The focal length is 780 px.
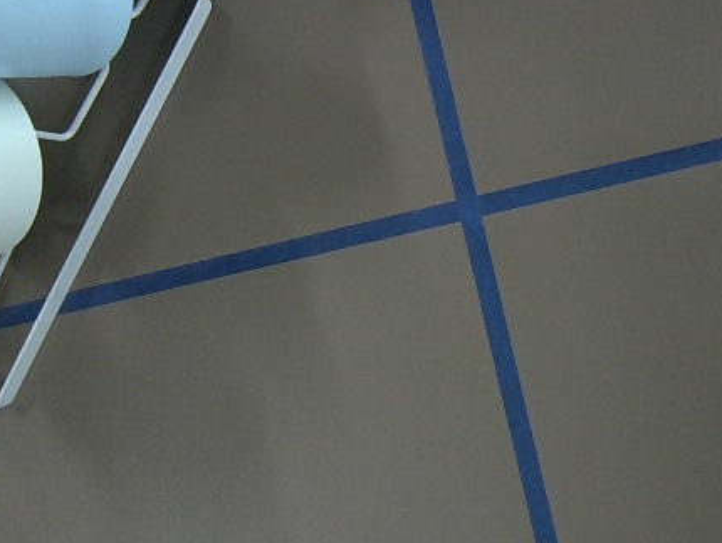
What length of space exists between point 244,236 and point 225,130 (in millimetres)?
52

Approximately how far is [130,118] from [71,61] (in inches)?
3.76

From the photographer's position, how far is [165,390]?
1.289 ft

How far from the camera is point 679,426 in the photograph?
352 millimetres

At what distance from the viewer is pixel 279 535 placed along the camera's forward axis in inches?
15.24

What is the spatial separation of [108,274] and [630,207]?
0.831ft

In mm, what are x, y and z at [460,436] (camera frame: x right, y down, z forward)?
(47, 77, 370)

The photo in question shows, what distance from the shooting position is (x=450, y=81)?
361 millimetres

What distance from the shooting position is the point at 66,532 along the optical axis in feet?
1.330

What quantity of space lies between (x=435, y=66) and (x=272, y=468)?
20.7cm

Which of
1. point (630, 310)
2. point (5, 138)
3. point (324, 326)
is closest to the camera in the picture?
point (5, 138)

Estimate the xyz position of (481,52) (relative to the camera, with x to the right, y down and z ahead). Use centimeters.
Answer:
(5.6, -10.2, 35.8)

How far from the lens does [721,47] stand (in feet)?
1.116

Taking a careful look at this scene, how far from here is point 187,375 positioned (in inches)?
15.37

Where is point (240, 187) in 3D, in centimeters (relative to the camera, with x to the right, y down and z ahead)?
(-5.8, -4.1, 38.1)

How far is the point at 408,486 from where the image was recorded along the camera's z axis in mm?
375

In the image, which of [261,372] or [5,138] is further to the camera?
[261,372]

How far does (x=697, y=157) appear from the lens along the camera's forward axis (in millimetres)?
344

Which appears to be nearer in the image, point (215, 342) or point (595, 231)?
point (595, 231)

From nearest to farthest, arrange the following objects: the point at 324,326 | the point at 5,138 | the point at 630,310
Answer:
the point at 5,138 < the point at 630,310 < the point at 324,326

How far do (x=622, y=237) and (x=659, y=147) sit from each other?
45 mm

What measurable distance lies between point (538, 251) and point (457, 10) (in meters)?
0.119

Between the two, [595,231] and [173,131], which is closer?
[595,231]
